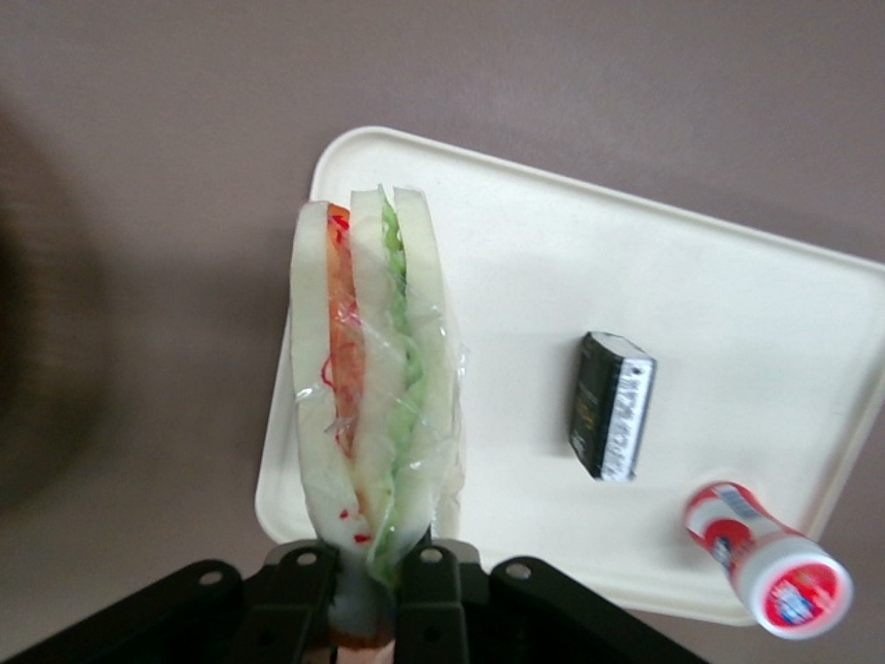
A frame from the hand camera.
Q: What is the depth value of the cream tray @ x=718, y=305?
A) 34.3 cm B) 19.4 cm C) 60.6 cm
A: A
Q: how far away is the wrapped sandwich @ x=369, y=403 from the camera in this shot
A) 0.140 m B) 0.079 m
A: A
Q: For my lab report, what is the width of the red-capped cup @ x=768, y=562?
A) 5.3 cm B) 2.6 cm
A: A
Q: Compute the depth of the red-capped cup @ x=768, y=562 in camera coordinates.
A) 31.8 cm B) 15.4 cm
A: A
